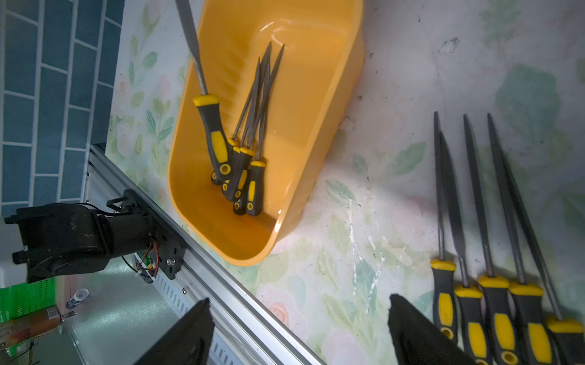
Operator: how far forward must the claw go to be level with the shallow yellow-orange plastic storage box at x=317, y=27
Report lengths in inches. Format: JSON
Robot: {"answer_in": 7.7}
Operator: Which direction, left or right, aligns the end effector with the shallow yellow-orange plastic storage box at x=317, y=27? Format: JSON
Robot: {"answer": "right"}
